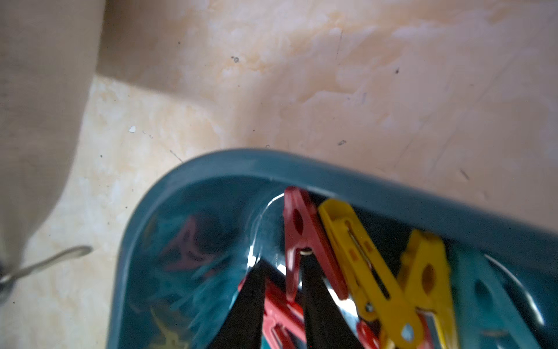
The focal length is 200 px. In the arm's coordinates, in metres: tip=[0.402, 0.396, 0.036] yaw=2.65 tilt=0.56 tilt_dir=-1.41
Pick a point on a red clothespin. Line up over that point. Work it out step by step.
Red clothespin: pixel (299, 223)
Going straight down, the gripper lands at: (293, 278)
Error right in the picture ≈ 0.003 m
Error up in the picture ≈ 0.028 m
Picture right, in the arm's axes = (cos(yaw), sin(yaw)) = (cos(2.65), sin(2.65)) = (-0.882, 0.472)
Picture up, in the arm's axes = (-sin(yaw), cos(yaw)) = (-0.472, -0.882)
Move = error right × picture right + error up × picture up = 0.003 × (-0.882, 0.472) + 0.028 × (-0.472, -0.882) = (-0.016, -0.023) m
Target = tip + move = (0.402, 0.396) + (-0.016, -0.023) = (0.386, 0.373) m
Length of the move = √((-0.016)² + (-0.023)²) = 0.028 m
Lined up before moving (within 0.02 m)? 0.028 ≥ 0.02, so no
